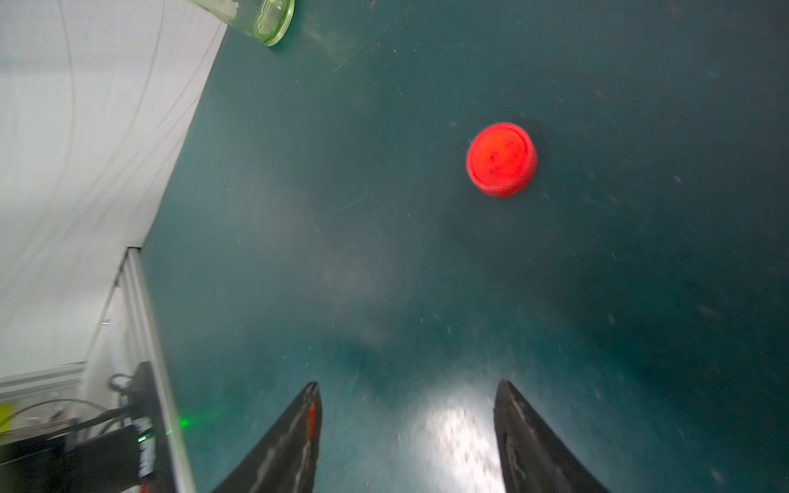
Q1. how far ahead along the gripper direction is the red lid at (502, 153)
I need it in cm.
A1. 8 cm

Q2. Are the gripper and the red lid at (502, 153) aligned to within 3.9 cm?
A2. no

